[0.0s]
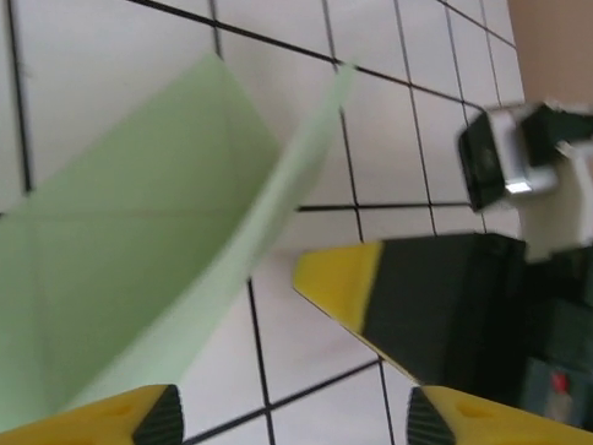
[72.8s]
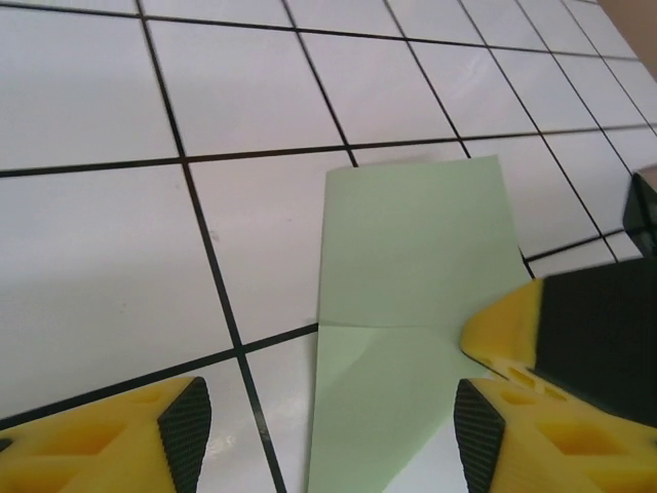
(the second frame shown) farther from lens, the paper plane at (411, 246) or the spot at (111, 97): The paper plane at (411, 246)
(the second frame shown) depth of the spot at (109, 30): 0.221 m
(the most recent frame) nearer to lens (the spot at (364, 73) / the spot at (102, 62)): The spot at (102, 62)
